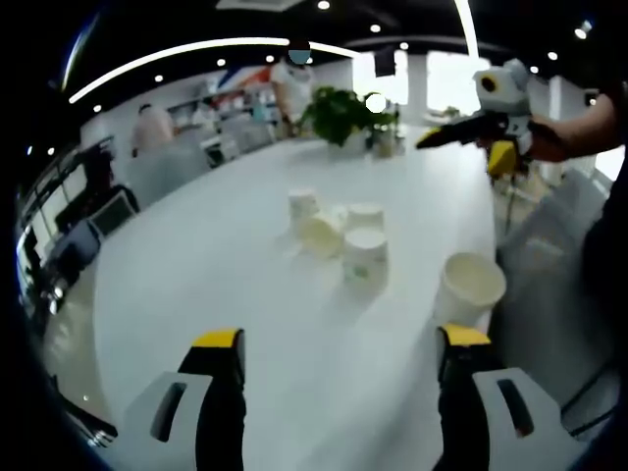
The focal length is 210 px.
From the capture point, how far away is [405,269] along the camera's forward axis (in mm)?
318

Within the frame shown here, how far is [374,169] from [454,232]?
0.395 meters

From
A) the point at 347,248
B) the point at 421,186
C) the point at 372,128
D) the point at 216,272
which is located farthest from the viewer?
the point at 372,128

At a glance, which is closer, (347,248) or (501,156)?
(501,156)

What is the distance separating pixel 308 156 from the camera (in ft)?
2.865

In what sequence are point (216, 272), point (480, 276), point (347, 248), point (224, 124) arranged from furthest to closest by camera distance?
point (224, 124), point (216, 272), point (347, 248), point (480, 276)

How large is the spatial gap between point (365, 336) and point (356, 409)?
0.309ft

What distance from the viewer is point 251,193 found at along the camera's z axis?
1.966ft

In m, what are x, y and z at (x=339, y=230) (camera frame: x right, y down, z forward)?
(0.005, -0.017, 0.320)

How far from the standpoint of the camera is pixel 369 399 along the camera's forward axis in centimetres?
17.3

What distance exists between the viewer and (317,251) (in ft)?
1.168

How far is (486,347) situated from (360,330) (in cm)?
18.9

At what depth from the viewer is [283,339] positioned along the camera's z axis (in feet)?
0.785

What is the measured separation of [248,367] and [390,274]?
9.51 inches

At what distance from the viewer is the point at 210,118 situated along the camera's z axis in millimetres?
3368

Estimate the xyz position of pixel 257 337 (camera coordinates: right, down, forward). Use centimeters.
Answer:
(-10.3, 12.6, 24.1)

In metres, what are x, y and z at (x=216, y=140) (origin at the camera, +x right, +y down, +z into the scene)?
(-1.538, -1.297, 2.148)

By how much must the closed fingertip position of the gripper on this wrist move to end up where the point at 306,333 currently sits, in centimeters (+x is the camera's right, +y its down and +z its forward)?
(-3.4, 6.6, 12.1)

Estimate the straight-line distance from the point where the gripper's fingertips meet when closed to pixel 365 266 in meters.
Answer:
0.135

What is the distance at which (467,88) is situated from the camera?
3106 mm

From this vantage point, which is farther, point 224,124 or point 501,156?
point 224,124

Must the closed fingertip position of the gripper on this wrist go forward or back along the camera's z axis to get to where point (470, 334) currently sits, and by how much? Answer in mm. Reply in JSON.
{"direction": "back", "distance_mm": 40}

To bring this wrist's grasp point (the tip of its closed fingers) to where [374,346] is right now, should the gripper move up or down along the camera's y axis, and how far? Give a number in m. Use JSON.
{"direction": "down", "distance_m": 0.075}

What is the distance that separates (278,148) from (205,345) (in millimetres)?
1220

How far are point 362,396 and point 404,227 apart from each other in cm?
32.0

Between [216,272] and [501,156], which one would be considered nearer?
[501,156]

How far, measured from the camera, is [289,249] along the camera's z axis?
37.7 centimetres
